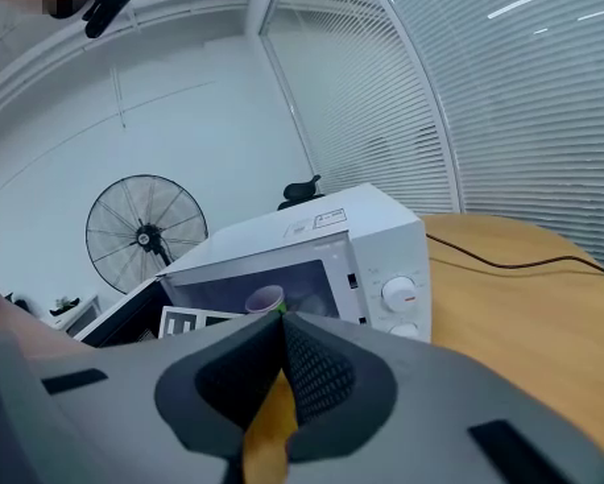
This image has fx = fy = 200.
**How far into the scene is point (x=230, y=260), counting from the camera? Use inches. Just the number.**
10.6

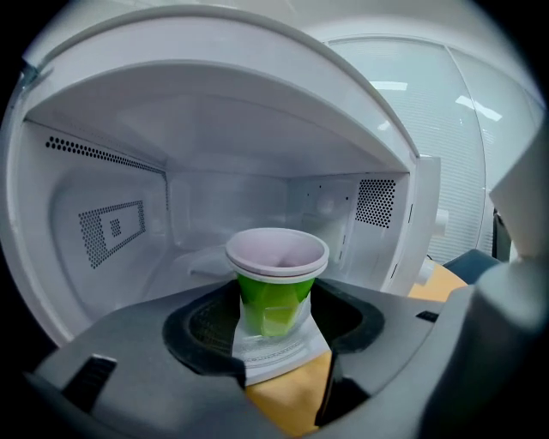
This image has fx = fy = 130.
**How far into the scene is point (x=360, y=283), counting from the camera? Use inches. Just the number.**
6.7

